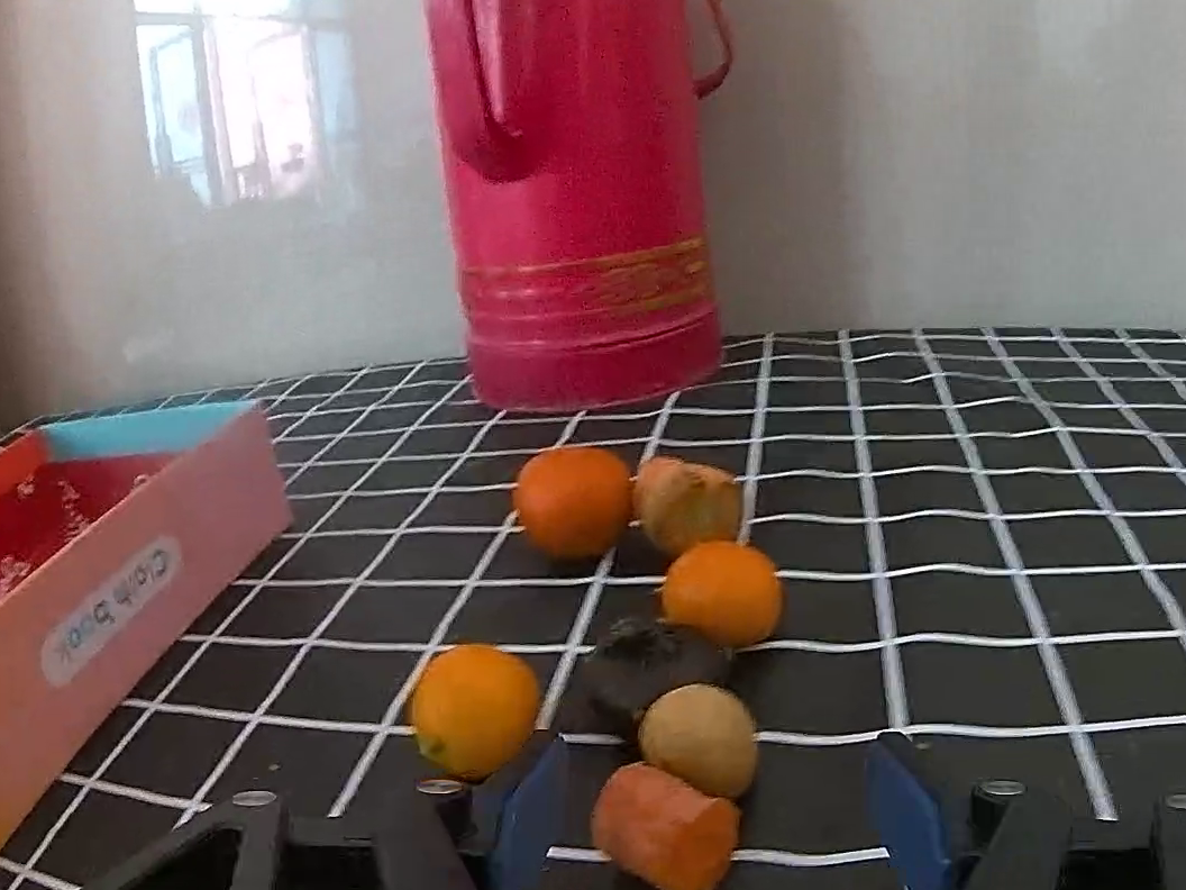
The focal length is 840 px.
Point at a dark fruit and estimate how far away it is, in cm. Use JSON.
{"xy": [656, 660], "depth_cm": 20.1}
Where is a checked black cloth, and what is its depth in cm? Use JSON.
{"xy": [1168, 557], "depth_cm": 25.9}
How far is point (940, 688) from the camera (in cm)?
21.5
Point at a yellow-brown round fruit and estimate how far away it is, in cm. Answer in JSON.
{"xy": [699, 737], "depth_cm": 17.4}
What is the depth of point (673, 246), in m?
0.416
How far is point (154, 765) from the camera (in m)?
0.204
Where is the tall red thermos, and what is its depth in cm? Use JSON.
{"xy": [584, 96], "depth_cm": 35.7}
